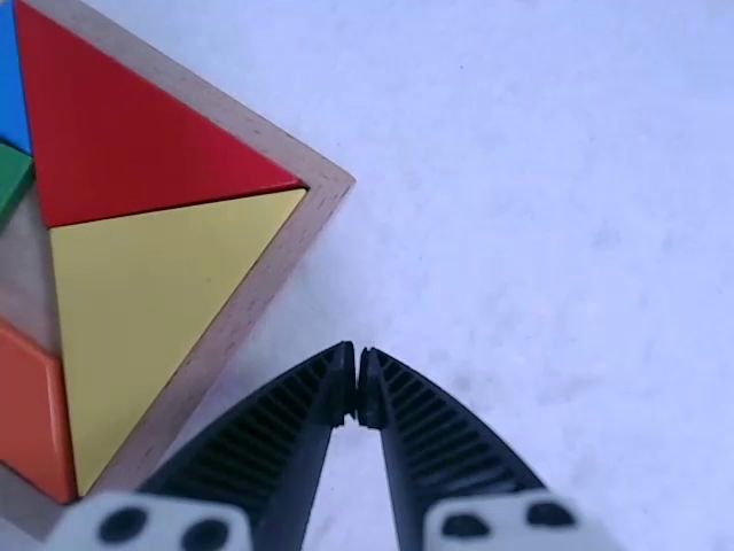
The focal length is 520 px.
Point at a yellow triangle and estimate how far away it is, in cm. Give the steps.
Location: (143, 280)
Edge pixels: (52, 239), (194, 344)
Span in the image = sqrt((194 - 52)^2 + (344 - 239)^2) = 177 px
Real span: about 4.7 cm
Depth = focal length * real span / span in the image = 520 * 4.7 / 177 = 13.8 cm
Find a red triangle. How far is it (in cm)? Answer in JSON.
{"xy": [120, 149], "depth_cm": 14.4}
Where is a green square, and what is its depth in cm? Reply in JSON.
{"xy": [16, 165], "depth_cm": 14.0}
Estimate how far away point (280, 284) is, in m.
0.145
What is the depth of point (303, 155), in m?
0.152
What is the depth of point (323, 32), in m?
0.166
